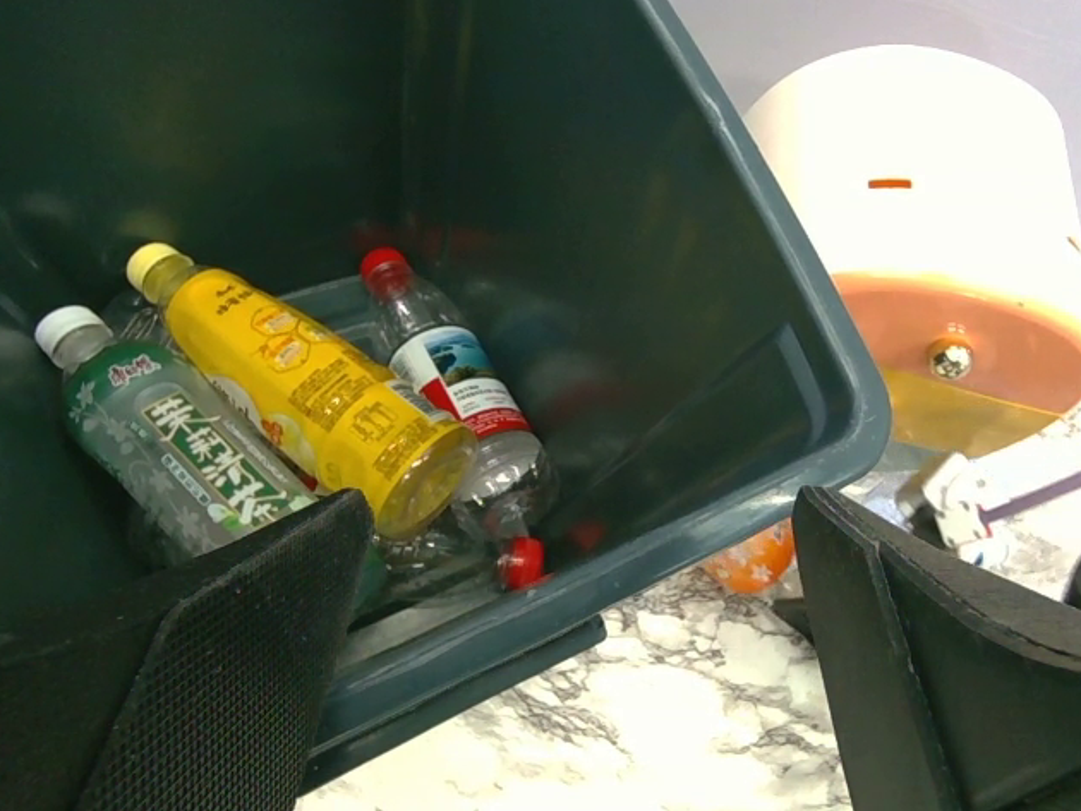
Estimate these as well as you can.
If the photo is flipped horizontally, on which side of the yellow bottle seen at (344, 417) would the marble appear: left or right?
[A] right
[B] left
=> B
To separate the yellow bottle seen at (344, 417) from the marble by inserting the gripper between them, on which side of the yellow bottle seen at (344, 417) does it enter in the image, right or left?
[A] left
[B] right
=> B
